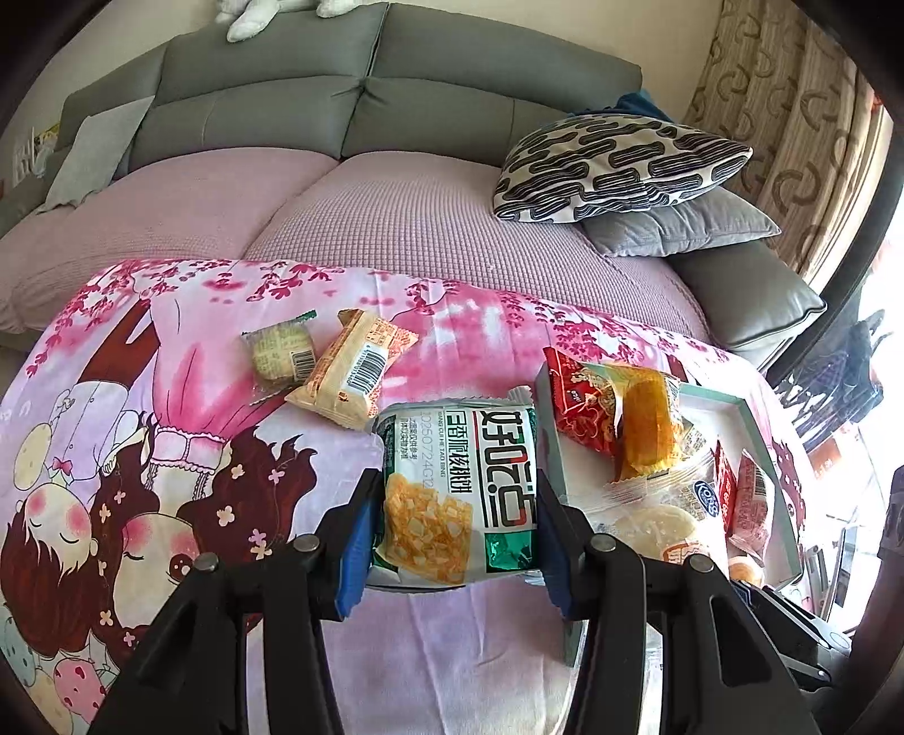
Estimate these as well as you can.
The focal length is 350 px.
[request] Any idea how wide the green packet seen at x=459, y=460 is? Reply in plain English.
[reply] Just about 2 in.
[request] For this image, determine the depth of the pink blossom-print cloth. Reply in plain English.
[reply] I'd say 7 in.
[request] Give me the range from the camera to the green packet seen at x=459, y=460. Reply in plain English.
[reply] Roughly 4 in.
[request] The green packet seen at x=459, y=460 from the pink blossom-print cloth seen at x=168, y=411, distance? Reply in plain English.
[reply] Straight line: 9 in.
